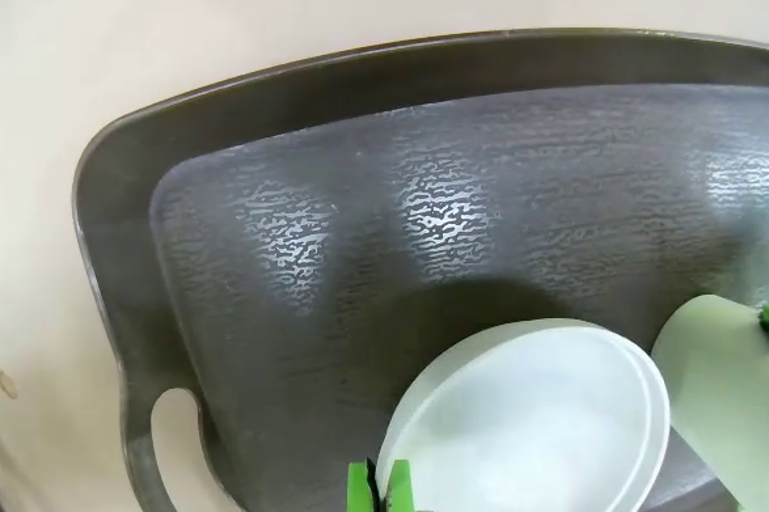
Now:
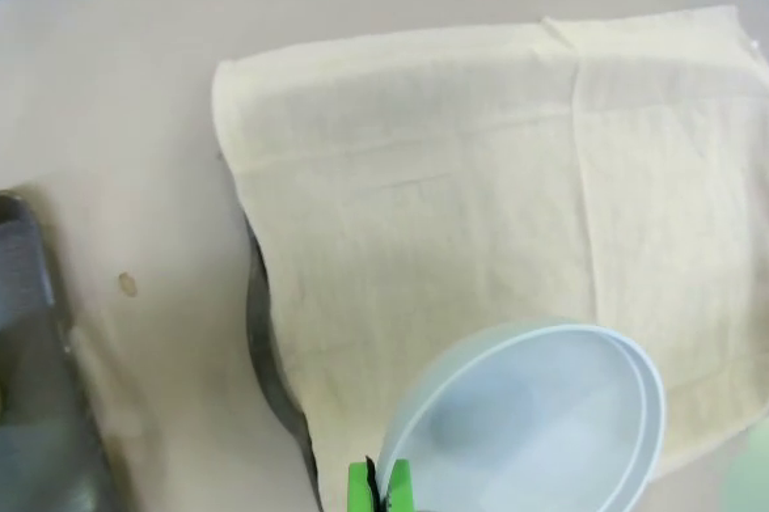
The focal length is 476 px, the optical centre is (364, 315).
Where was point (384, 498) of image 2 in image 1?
on the gripper
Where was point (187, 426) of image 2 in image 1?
out of view
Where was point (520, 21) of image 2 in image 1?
out of view
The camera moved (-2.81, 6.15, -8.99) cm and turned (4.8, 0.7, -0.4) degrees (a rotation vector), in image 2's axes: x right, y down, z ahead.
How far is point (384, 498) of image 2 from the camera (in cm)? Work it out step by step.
In image 1: it moves with the camera, so can't triangulate
Depth by eye ≈ 12.3 cm
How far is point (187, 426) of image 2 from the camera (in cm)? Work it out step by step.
In image 1: out of view, so can't triangulate
Depth by eye ≈ 28.7 cm
